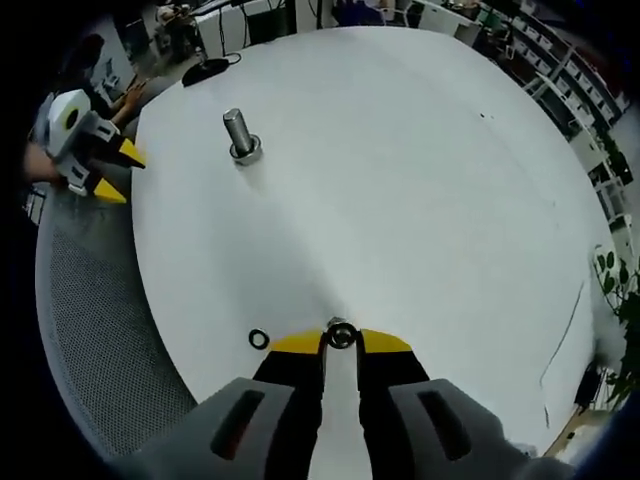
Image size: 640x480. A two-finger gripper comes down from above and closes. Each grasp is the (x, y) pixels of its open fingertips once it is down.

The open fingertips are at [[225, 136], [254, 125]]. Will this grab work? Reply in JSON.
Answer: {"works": true}

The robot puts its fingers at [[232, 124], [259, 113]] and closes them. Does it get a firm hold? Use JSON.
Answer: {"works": false, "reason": "slips"}

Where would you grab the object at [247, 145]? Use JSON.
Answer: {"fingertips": [[226, 139], [254, 130]]}

